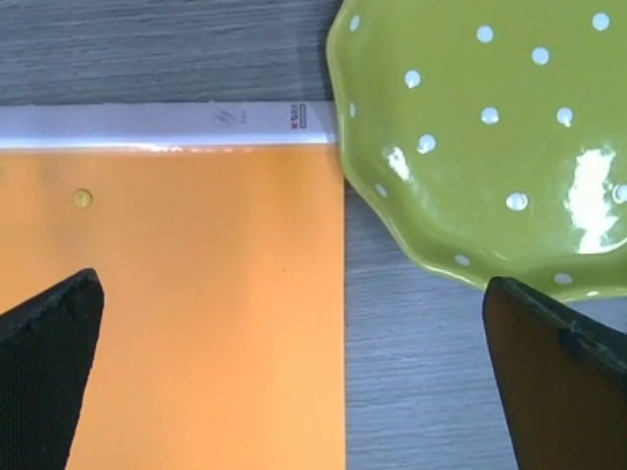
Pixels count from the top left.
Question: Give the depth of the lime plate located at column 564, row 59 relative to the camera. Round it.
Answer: About 28 cm

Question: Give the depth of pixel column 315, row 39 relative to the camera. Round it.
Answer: About 28 cm

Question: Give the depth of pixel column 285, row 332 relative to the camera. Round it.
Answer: About 29 cm

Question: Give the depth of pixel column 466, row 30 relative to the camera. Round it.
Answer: About 27 cm

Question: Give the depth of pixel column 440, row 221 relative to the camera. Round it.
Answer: About 28 cm

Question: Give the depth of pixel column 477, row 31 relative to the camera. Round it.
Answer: About 27 cm

